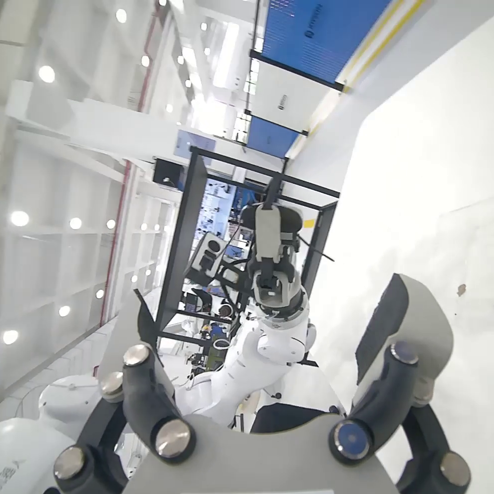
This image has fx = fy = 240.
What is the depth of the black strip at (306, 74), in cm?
272.7
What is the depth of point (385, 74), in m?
1.763
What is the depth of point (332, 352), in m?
0.493
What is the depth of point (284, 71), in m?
2.809
